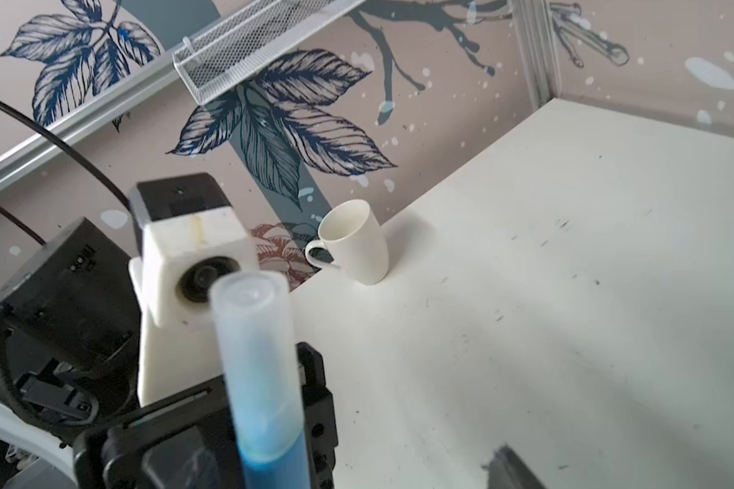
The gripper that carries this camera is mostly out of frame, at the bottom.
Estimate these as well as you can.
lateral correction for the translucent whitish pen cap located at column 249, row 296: Left
